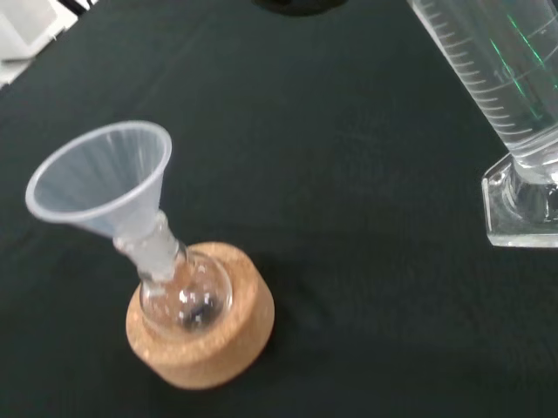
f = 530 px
Q: Report the depth value at pixel x=290, y=219. (Unit: inches) Return JSON.
A: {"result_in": 13.8}
Q: Report the depth value at pixel x=359, y=206. (Unit: inches) Return JSON.
A: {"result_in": 13.4}
Q: Report the depth value at pixel x=141, y=141. (Unit: inches) Return JSON.
A: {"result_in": 9.4}
Q: Report the depth value at pixel x=203, y=46. (Unit: inches) Return JSON.
A: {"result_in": 22.0}
Q: Report the depth value at pixel x=319, y=237. (Unit: inches) Return JSON.
A: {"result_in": 13.1}
Q: Report the depth value at pixel x=376, y=122. (Unit: inches) Return JSON.
A: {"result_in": 15.3}
Q: how far away is pixel x=319, y=237 from pixel x=376, y=122
(Unit: inches) Return JSON.
A: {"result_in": 4.3}
Q: the camera and pixel x=356, y=55 more than 40 in apart? Return JSON.
A: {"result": false}
